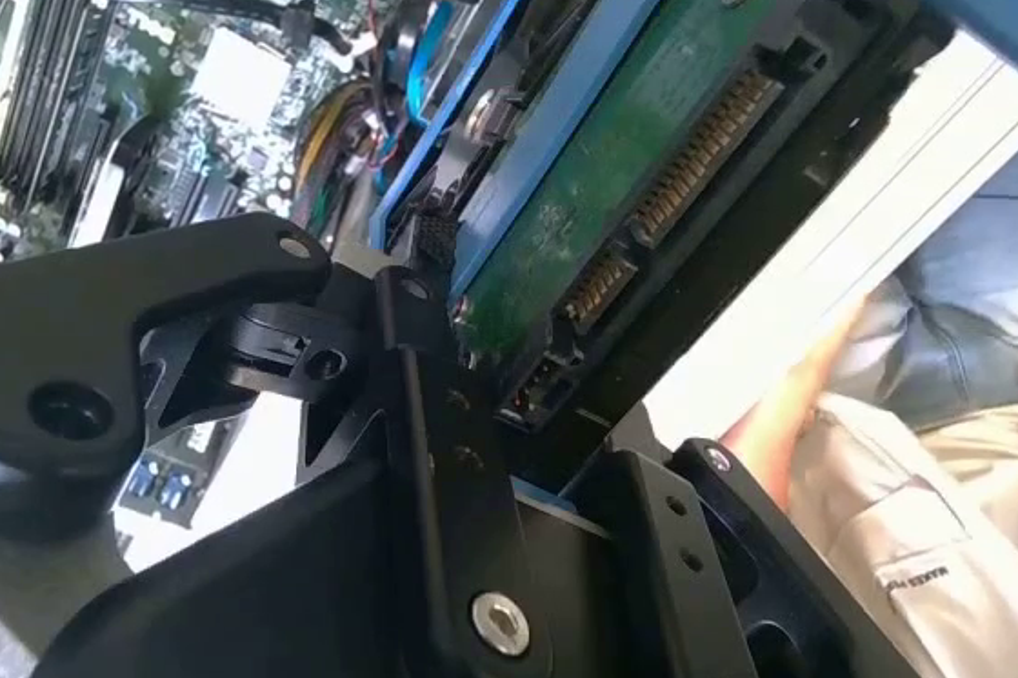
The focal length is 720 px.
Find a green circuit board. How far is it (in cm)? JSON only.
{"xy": [657, 93], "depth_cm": 10.1}
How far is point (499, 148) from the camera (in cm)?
15.0
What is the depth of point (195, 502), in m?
0.429
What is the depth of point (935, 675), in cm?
55.9
